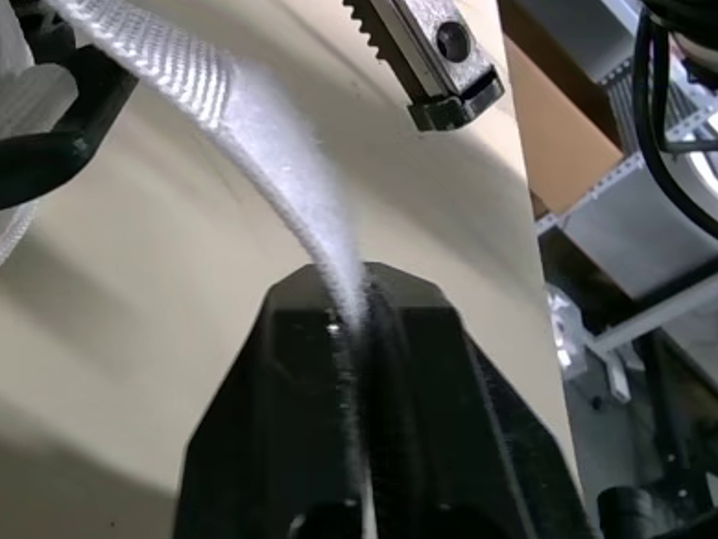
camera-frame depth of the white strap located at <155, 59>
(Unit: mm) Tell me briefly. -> Somewhere near 65 mm.
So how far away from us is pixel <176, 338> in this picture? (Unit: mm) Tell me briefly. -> It's 134 mm away.
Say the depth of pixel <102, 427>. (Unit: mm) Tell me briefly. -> Roughly 113 mm.
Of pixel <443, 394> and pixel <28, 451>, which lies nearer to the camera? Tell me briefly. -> Pixel <443, 394> is closer to the camera.
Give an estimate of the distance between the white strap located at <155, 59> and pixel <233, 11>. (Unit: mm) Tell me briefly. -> Approximately 168 mm.
